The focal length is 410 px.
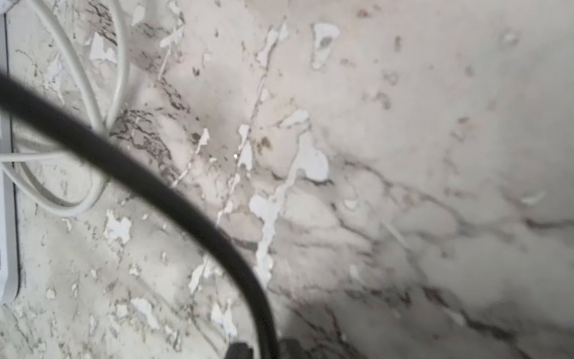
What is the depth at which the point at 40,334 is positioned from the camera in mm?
180

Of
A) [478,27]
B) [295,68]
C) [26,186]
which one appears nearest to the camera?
[478,27]

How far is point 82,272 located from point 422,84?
0.457 ft

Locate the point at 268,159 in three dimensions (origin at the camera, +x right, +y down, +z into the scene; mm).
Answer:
(-5, -5, 104)

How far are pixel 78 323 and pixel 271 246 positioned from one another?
0.335 ft

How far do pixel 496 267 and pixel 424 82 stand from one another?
0.111ft

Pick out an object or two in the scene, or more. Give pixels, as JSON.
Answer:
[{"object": "thin black cable", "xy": [106, 158]}]

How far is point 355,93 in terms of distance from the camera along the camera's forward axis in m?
0.090

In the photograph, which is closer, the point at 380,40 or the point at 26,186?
the point at 380,40

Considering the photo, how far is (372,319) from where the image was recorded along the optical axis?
0.093m

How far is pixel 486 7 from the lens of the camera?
7.5 cm

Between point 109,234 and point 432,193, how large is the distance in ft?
0.366

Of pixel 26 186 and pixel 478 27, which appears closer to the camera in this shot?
pixel 478 27

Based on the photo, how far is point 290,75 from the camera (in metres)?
0.098

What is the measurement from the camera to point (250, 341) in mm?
112

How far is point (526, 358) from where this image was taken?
78mm

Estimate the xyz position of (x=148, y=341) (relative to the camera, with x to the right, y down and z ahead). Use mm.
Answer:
(-46, 48, 137)

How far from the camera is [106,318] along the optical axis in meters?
0.150
